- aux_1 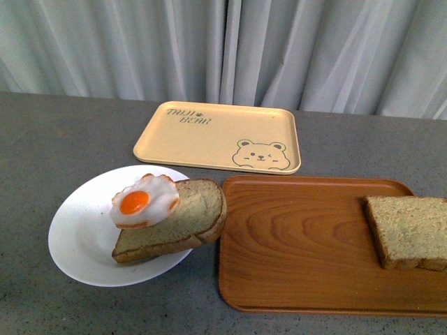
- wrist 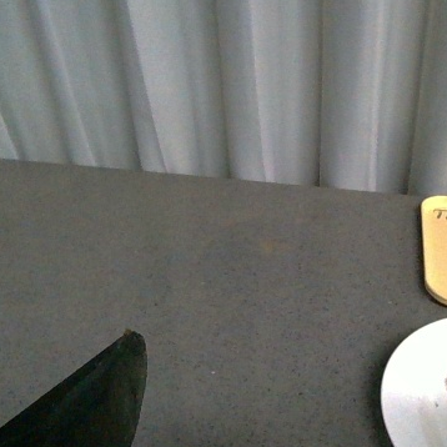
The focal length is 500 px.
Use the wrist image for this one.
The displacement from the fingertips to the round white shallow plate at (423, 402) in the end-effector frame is 8.7 cm to the right, 22.4 cm down and 19.0 cm forward.
